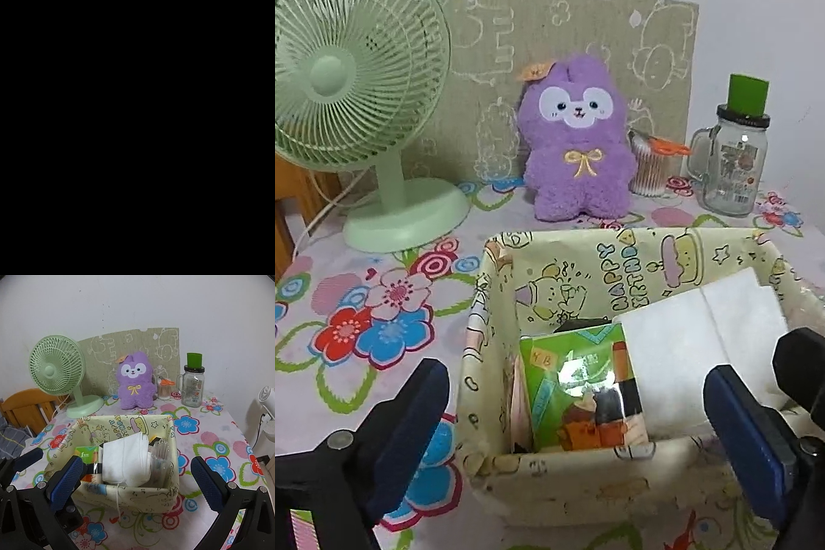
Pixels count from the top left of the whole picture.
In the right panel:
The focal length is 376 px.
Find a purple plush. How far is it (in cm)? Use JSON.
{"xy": [576, 141], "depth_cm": 42.0}
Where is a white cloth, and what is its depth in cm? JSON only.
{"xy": [698, 356], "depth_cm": 17.4}
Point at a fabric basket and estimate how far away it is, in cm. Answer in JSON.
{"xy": [601, 490], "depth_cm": 12.5}
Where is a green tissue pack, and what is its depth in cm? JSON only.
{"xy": [580, 395], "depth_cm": 16.8}
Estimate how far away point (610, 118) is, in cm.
43.5
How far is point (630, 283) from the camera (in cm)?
25.9
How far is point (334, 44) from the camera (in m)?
0.23
